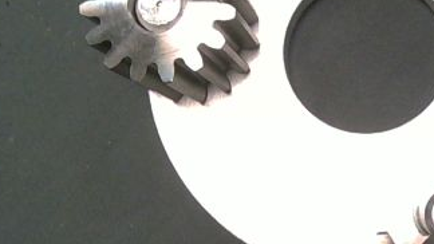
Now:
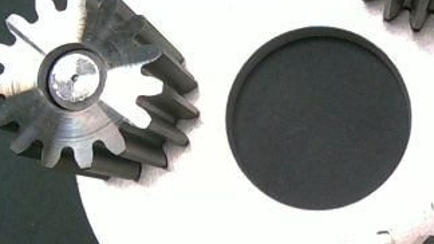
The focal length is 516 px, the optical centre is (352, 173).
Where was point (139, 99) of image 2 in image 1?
[215, 24]
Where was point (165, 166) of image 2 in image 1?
[228, 91]
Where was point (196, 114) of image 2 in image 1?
[257, 45]
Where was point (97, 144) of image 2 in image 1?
[177, 61]
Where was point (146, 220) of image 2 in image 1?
[211, 138]
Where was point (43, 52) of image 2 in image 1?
out of view
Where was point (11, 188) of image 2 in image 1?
[91, 109]
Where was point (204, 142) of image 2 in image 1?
[263, 71]
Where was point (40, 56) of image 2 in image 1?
out of view
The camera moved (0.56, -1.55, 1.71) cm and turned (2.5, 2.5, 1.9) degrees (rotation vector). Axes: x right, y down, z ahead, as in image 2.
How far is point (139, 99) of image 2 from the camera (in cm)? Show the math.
Same point in image 1: (215, 24)
Lens distortion: small
Without the rotation = (215, 24) rotated by (-2.5, -2.5, -1.9) degrees = (188, 51)
Disparity in x = 188 − 139 = 49 px
Pixels from centre = 188 − 352 = -164 px
Depth = (focal length × move right − pixels from centre × move ahead) ÷ disparity = (516 × 0.56 − (-164) × 1.71) ÷ 49 = (288.96 − (-280.44)) ÷ 49 = 569.4 ÷ 49 = 11.6 cm
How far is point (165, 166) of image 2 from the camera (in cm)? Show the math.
Same point in image 1: (228, 91)
Lens distortion: small
Without the rotation = (228, 91) rotated by (-2.5, -2.5, -1.9) degrees = (202, 118)
Disparity in y = 118 − 166 = -48 px
Pixels from centre = 118 − 173 = -55 px
Depth = (focal length × move down − pixels from centre × move ahead) ÷ disparity = (516 × (-1.55) − (-55) × 1.71) ÷ (-48) = (-799.8 − (-94.05)) ÷ (-48) = -705.75 ÷ (-48) = 14.7 cm
